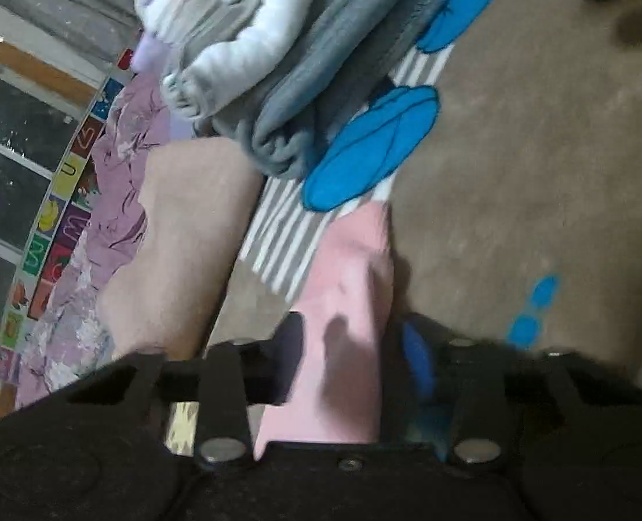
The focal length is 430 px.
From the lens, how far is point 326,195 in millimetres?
259

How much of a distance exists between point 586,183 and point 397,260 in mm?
81

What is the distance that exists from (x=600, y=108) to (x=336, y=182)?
0.17 meters

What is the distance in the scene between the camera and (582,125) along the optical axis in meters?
0.12

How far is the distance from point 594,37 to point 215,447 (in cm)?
16.9

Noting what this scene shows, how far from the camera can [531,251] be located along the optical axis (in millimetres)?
119

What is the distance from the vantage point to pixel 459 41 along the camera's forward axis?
201 mm

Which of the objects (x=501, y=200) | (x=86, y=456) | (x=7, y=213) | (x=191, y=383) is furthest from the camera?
(x=7, y=213)

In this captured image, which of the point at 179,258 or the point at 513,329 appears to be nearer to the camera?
the point at 513,329

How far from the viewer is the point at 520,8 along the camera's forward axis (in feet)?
0.53

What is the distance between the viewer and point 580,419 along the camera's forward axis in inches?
2.46

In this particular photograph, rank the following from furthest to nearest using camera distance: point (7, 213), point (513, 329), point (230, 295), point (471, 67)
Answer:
point (7, 213) → point (230, 295) → point (471, 67) → point (513, 329)

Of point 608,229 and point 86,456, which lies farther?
point 608,229

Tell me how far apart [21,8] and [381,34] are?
1.78 meters

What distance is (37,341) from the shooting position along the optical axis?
1.40 meters

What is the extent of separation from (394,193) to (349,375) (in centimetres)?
9.3

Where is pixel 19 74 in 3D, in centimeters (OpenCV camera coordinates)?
(-128.5, -73.7, 137.2)

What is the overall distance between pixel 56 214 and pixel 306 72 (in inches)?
62.60

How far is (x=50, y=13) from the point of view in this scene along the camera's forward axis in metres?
1.26

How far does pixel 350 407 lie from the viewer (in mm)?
134

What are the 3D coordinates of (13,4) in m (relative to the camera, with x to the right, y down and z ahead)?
(-1.267, -0.977, 1.180)

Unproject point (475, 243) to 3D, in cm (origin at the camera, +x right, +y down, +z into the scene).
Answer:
(5.2, -0.5, 14.0)

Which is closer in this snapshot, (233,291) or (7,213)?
(233,291)
